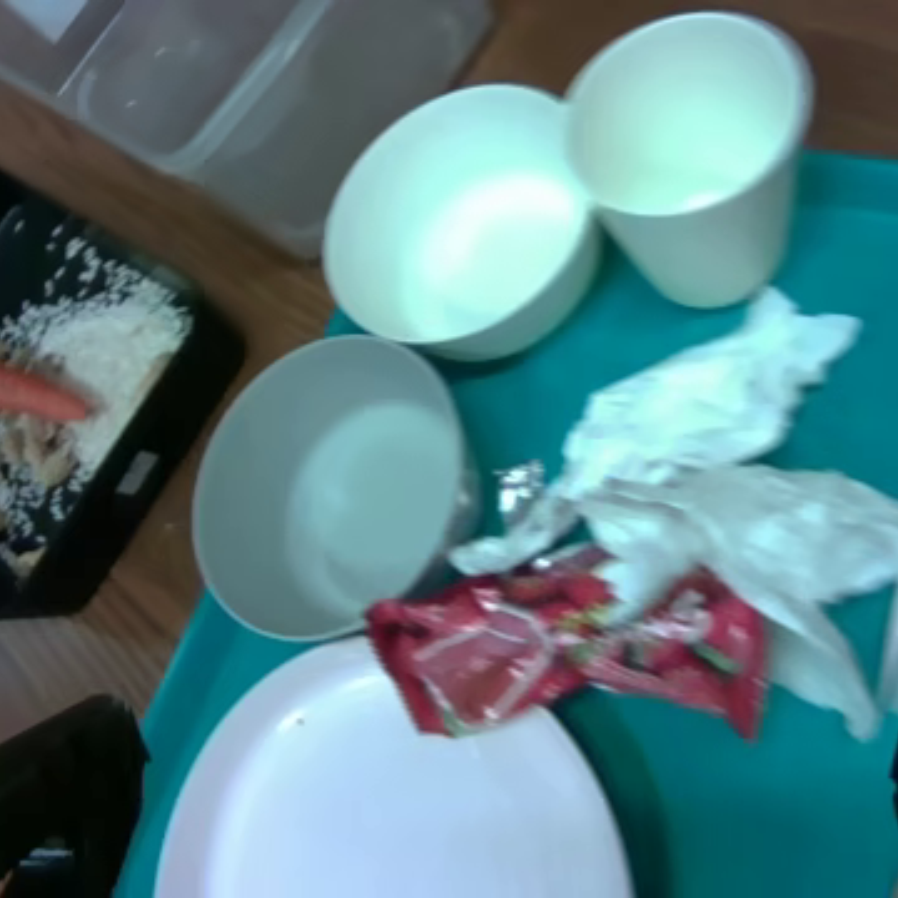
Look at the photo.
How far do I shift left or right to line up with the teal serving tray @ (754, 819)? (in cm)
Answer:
Right by 7.6 cm.
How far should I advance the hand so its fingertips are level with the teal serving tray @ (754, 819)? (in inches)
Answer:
Approximately 4.5 in.
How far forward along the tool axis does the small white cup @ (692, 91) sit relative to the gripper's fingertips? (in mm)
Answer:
Approximately 224 mm.
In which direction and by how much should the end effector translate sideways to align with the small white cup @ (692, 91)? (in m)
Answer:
Right by 0.057 m.
